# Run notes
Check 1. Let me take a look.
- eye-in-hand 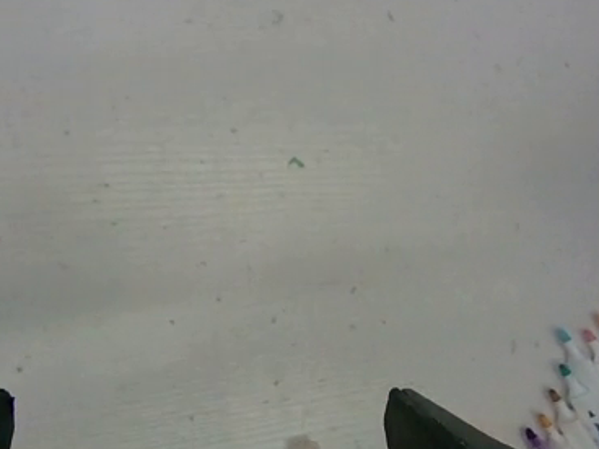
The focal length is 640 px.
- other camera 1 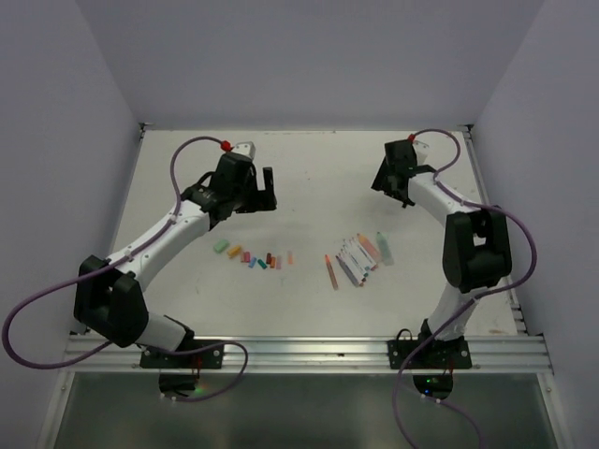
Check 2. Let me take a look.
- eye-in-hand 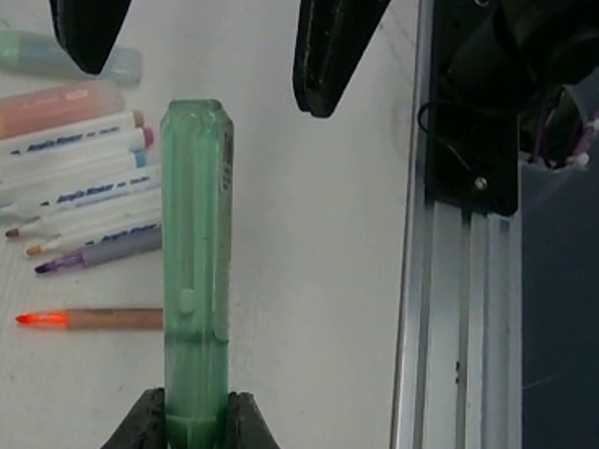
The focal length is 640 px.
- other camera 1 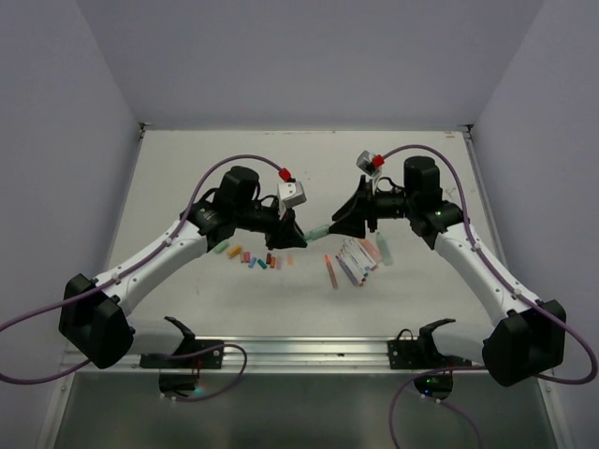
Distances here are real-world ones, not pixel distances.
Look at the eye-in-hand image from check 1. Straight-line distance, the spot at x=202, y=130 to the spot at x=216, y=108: 0.5 in.
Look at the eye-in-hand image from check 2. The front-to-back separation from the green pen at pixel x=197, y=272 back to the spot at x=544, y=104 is 15.5 in.
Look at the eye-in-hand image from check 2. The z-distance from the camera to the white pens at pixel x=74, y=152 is 14.2 in.
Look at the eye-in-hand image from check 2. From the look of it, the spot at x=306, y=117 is 17.5 in from the camera.
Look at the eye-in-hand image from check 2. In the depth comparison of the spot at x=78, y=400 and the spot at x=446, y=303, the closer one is the spot at x=78, y=400.
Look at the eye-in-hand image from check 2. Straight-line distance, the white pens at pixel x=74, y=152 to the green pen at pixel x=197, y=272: 10.5 in.
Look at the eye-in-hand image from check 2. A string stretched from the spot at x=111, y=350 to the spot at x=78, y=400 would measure 1.3 in.
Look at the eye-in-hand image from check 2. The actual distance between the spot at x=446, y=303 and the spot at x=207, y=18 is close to 9.9 in.
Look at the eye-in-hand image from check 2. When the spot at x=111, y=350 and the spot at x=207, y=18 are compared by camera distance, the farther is the spot at x=207, y=18.
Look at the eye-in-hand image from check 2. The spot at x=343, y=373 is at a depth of 15.0 in.
